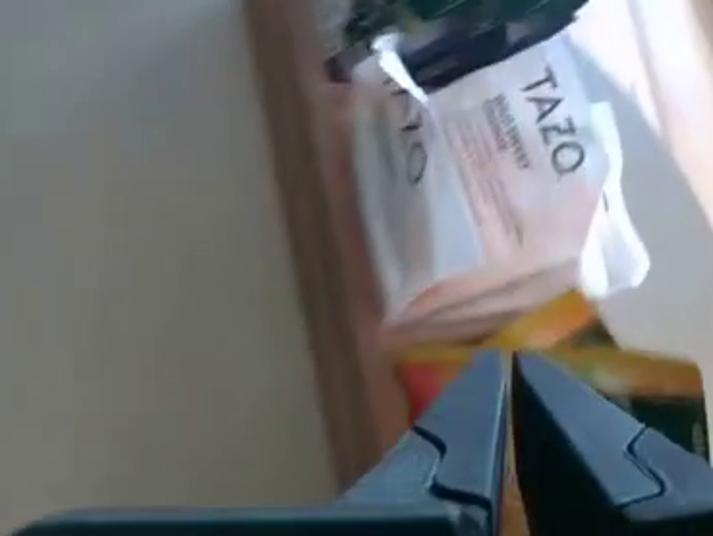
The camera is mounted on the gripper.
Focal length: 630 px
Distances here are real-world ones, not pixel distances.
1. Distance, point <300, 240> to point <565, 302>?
9.6 centimetres
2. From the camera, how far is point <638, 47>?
32.2 centimetres
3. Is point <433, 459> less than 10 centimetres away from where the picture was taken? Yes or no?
yes
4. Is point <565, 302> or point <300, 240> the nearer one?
point <565, 302>
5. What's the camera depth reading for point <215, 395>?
19.4 centimetres
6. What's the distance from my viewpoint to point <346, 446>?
19.9 centimetres
